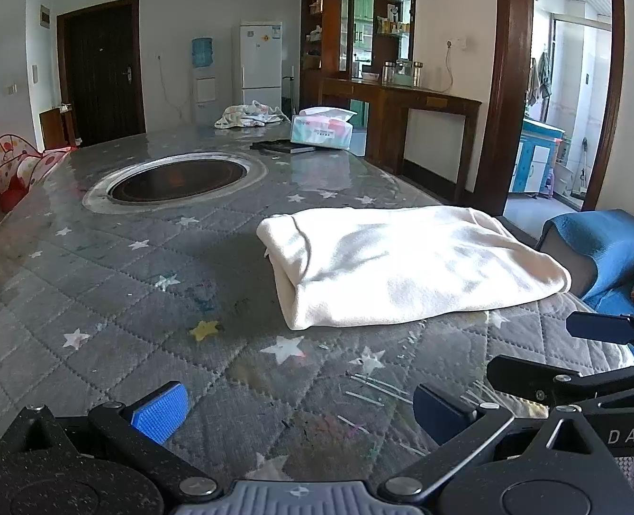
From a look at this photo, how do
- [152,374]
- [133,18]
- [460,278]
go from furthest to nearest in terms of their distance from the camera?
[133,18], [460,278], [152,374]

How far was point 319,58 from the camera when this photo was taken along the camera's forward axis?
392.5 centimetres

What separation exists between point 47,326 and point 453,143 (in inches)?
98.95

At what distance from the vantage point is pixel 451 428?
0.099m

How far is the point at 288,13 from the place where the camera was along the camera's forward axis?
3762mm

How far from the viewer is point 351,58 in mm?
3759

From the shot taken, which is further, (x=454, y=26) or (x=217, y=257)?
(x=454, y=26)

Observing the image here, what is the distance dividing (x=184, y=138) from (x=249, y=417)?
2.789 feet

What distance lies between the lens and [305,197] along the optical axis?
0.460 metres

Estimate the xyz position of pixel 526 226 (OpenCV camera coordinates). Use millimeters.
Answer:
(1501, -264, 2199)

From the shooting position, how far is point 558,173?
9.569 ft

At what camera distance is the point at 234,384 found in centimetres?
19.5

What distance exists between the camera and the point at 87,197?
48.9cm

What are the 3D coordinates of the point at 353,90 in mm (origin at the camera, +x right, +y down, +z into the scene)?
(224, -1002, 1924)

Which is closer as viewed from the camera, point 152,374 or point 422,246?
point 152,374

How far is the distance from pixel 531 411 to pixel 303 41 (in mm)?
4854

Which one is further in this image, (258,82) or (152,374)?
(258,82)

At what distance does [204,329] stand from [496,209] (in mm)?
2460

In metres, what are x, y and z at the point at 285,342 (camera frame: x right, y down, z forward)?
(-0.021, 0.057, 0.228)

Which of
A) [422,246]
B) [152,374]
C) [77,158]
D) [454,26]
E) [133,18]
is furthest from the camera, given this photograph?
[133,18]

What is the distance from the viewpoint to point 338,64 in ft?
12.610

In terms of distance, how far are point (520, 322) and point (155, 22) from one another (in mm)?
4710

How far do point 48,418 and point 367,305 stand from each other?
0.662 feet
